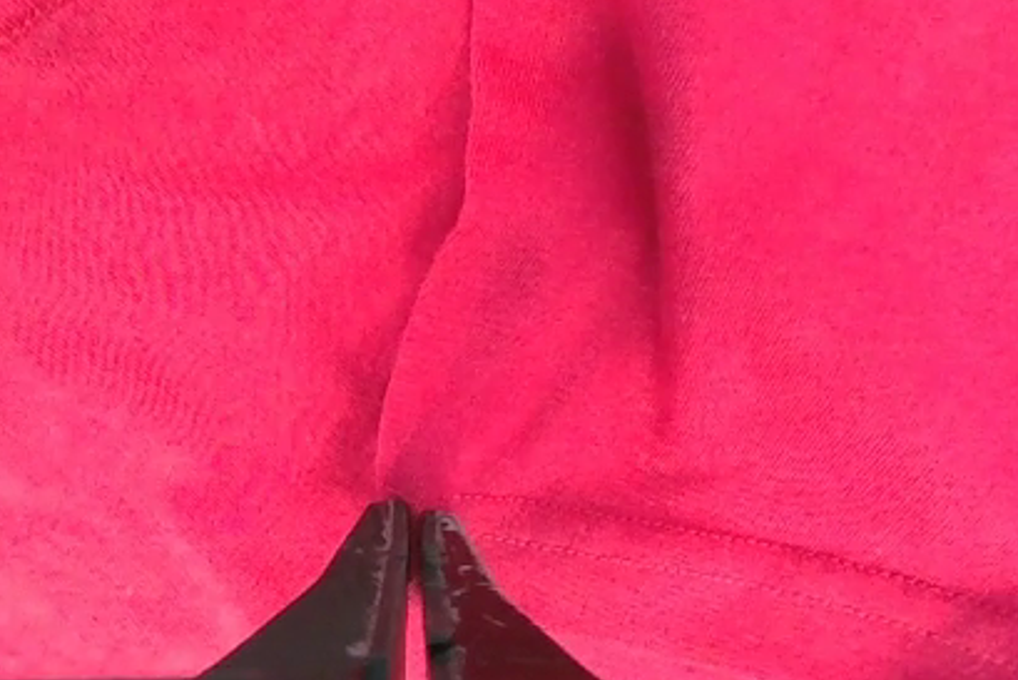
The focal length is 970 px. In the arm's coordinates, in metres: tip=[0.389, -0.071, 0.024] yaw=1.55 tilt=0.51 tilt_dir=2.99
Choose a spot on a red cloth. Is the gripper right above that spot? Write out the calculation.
Red cloth: pixel (688, 195)
Where the gripper would land: (416, 540)
Offset right in the image: about 0.038 m
Offset up in the image: about 0.052 m
Image right, in the arm's axes = (cos(yaw), sin(yaw)) = (cos(1.55), sin(1.55)) = (0.021, 1.000)
Image up, in the arm's axes = (-sin(yaw), cos(yaw)) = (-1.000, 0.021)
Move = offset right * image right + offset up * image up = 0.038 * (0.021, 1.000) + 0.052 * (-1.000, 0.021) = (-0.051, 0.039) m
Goal = tip + move = (0.389, -0.071) + (-0.051, 0.039) = (0.338, -0.032) m
Distance to move = sqrt((-0.051)^2 + 0.039^2) = 0.064 m
Lined up (within 0.02 m)? 0.064 >= 0.02, so no
